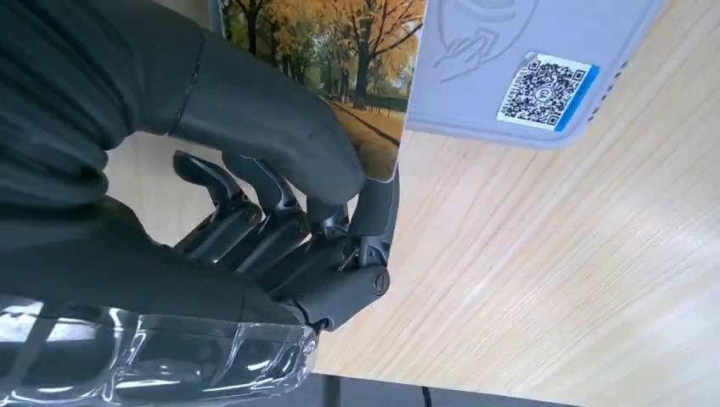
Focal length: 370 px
**Question:** What's the camera depth reading for pixel column 166, row 143? (in millimeters)
**Answer:** 145 millimetres

**Question:** What's the camera depth reading for pixel column 117, row 166? (in millimeters)
**Answer:** 149 millimetres

**Question:** What's the camera depth reading for pixel column 197, row 194? (in millimeters)
**Answer:** 162 millimetres

**Question:** What's the camera depth reading for pixel column 121, row 192? (in millimeters)
**Answer:** 156 millimetres

**Question:** what's the real distance pixel column 197, row 194 to pixel column 117, row 166
(in millimeters)
**Answer:** 32 millimetres

**Question:** What is the direct line distance between pixel column 166, row 143 and pixel column 121, row 192? (in millimeters)
**Answer:** 33 millimetres

